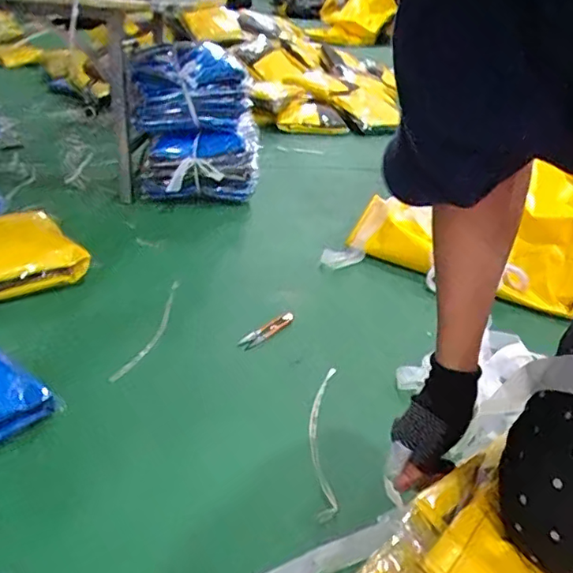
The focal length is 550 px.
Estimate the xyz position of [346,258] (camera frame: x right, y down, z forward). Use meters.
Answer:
(0.130, -0.060, 1.173)

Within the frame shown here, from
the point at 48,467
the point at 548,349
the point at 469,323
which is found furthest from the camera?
the point at 548,349

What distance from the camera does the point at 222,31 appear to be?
261.5cm

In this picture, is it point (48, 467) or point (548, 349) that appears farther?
point (548, 349)

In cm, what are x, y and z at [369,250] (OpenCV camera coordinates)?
(18.2, -7.9, 119.7)

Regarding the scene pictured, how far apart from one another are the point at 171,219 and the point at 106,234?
0.162m

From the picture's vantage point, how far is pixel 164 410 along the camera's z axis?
2.487 ft

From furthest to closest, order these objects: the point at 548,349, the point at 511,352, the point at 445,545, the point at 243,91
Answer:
the point at 243,91, the point at 548,349, the point at 511,352, the point at 445,545

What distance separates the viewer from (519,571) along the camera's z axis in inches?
14.52

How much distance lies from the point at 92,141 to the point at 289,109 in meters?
0.834

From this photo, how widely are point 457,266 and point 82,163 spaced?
148.1 cm

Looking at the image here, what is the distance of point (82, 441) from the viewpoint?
2.297ft

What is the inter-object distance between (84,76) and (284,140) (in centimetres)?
82.6

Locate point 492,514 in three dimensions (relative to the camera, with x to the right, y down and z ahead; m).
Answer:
(0.154, 0.170, 0.408)

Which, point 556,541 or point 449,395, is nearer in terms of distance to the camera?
point 556,541

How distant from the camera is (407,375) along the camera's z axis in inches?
32.05

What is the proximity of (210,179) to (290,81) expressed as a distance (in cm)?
138.9

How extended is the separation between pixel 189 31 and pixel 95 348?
1.921 metres

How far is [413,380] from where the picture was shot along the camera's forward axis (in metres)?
0.814

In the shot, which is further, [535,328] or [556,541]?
[535,328]

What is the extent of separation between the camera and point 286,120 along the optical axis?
86.12 inches

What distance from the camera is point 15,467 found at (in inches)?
25.53

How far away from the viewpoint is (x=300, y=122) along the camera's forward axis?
2222 millimetres
